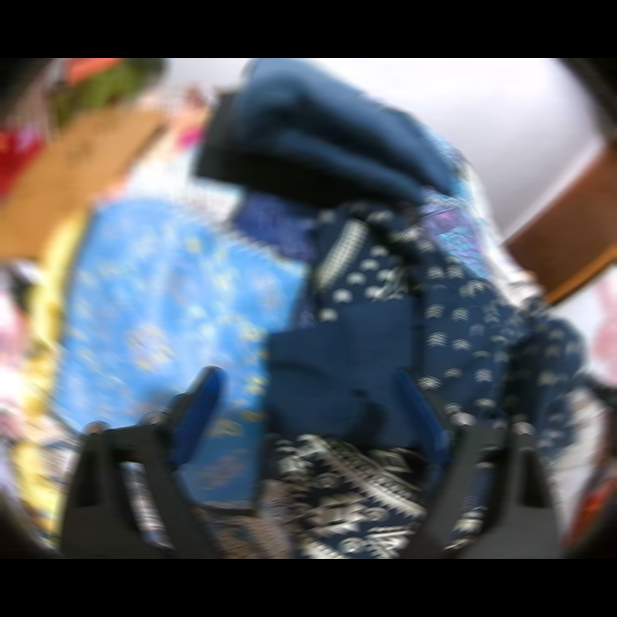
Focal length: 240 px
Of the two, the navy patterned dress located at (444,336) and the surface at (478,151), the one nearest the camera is the navy patterned dress located at (444,336).
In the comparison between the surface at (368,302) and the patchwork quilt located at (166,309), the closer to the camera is the patchwork quilt located at (166,309).
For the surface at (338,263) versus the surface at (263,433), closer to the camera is the surface at (263,433).
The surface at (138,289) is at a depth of 12 centimetres.
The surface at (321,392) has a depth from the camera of 14 centimetres.
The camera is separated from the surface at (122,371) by 11 centimetres.
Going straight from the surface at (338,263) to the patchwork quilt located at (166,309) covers 13 centimetres.
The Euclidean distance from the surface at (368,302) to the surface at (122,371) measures 18 centimetres.
